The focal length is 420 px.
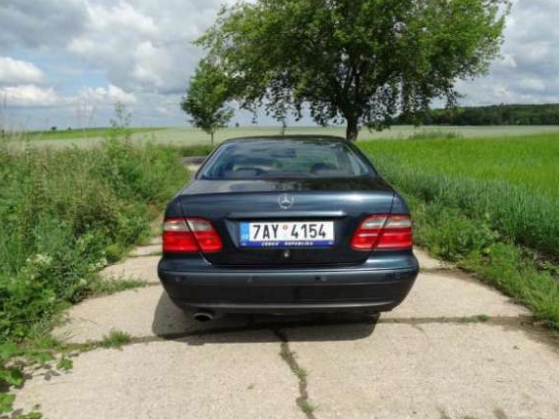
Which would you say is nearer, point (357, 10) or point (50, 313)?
point (50, 313)

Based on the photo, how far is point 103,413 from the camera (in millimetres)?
2160

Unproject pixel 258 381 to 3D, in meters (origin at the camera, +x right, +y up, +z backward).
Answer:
(-0.12, -1.00, -2.43)

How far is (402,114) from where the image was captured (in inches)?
1000

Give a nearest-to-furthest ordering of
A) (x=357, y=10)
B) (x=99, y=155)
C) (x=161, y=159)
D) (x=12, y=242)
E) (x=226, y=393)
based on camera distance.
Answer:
(x=226, y=393) → (x=12, y=242) → (x=99, y=155) → (x=161, y=159) → (x=357, y=10)

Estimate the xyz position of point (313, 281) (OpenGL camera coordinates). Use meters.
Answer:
(0.20, -0.43, -2.54)

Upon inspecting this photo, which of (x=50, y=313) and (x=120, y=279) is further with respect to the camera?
(x=120, y=279)

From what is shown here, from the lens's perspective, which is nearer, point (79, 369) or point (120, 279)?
point (79, 369)

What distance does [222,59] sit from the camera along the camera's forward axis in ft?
77.8

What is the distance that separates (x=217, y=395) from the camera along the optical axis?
7.57 ft

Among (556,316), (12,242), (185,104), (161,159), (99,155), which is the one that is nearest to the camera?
(556,316)

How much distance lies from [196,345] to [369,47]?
19.3m

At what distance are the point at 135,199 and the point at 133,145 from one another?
9.98ft

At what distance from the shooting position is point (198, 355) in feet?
9.03

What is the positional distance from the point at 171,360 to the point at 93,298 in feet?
5.07

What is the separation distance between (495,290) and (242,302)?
102 inches

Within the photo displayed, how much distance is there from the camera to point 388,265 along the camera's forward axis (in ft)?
8.57

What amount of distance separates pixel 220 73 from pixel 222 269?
2250cm

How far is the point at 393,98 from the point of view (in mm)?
25292

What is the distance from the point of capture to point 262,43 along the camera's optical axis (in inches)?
838

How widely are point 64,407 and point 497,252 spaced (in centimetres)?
417

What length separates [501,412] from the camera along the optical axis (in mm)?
2176

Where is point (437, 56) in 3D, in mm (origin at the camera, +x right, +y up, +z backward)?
(7679, 7450, -20492)
